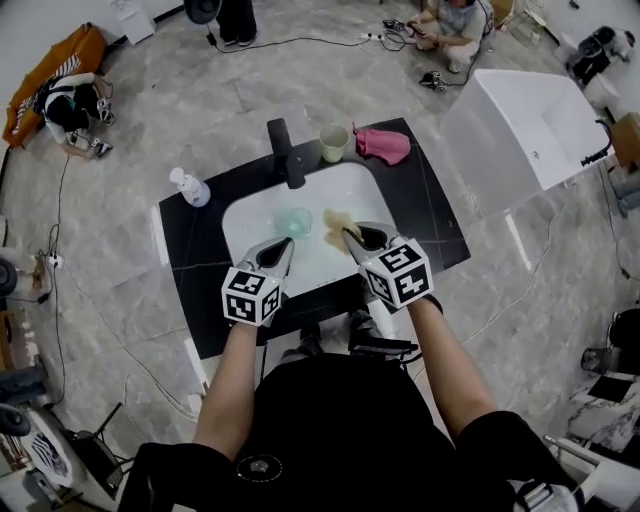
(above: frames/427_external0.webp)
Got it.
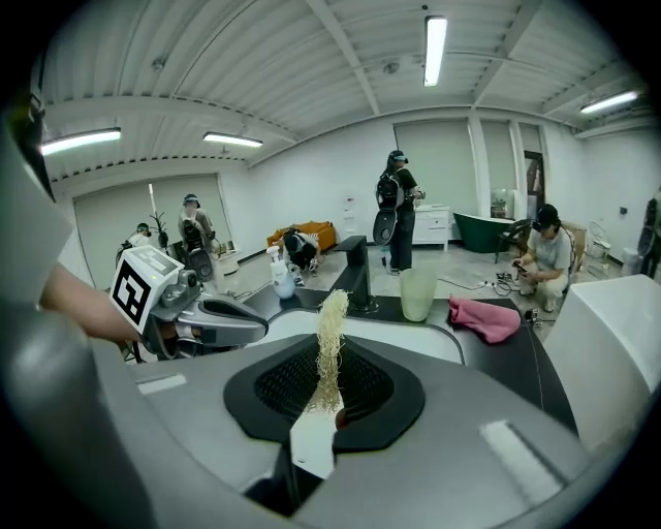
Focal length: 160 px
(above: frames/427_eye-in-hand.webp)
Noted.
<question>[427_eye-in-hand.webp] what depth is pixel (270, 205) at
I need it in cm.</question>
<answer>422 cm</answer>
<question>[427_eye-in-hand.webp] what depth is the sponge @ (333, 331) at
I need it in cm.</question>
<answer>9 cm</answer>
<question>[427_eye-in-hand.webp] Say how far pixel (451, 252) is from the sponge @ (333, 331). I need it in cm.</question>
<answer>316 cm</answer>
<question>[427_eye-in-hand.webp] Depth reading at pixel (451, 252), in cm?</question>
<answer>239 cm</answer>
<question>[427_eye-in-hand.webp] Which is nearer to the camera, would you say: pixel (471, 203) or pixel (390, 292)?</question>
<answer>Pixel (390, 292)</answer>
